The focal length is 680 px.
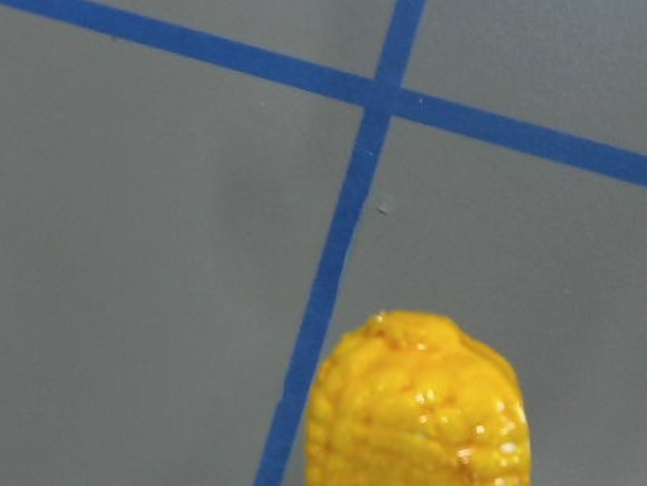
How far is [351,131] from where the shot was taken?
0.791 feet

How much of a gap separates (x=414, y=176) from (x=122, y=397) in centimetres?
13.8

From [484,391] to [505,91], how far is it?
12.5cm

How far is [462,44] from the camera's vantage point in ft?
0.766

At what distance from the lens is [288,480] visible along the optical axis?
0.823 feet

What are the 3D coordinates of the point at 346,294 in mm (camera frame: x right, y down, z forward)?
(9, 19, 244)

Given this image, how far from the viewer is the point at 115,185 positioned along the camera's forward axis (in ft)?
0.843

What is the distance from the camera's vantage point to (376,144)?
240 mm

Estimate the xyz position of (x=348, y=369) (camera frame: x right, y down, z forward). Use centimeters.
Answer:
(0.6, 2.8, 14.8)

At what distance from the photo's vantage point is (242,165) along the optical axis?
248mm

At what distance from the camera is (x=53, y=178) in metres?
0.261

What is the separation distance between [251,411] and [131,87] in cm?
12.8

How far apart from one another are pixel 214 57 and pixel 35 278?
4.27 inches

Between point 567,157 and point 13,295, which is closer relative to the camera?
point 567,157

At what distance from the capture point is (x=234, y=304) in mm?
251

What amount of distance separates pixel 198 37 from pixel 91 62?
0.042m

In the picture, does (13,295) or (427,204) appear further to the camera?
(13,295)

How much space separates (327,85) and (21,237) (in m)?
0.131

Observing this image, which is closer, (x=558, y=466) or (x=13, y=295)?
(x=558, y=466)

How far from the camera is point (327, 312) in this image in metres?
0.245

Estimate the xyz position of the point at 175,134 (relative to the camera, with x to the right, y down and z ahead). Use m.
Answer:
(-0.054, -0.040, 0.252)
